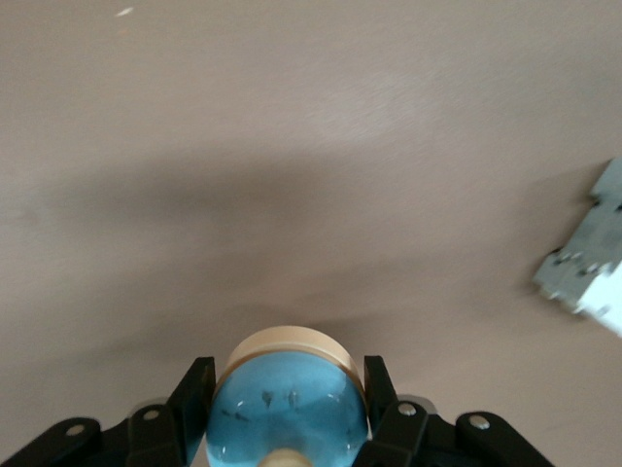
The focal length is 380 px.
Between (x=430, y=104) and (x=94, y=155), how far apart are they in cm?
16.2

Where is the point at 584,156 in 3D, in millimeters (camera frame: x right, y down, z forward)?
(136, -39, 186)

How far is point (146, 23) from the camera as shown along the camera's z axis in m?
0.168

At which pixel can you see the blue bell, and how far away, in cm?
(287,403), 11.9 cm

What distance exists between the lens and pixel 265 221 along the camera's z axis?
0.617 ft

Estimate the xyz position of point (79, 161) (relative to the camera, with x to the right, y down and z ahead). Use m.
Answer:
(-0.112, -0.036, 0.179)

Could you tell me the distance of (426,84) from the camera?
6.97 inches

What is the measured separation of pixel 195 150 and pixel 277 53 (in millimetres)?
59

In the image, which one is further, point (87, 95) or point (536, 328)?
point (536, 328)

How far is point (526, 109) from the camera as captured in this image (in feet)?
0.593

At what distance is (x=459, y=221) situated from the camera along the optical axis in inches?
7.53

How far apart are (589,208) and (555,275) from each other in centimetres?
4.1

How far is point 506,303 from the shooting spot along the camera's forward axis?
20.1 centimetres

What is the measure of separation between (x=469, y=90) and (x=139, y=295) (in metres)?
0.193

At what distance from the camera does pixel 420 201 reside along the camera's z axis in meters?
0.189

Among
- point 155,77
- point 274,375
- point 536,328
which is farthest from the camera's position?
point 536,328

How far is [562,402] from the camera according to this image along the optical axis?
0.705 ft

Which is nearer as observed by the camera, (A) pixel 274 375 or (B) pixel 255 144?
(A) pixel 274 375
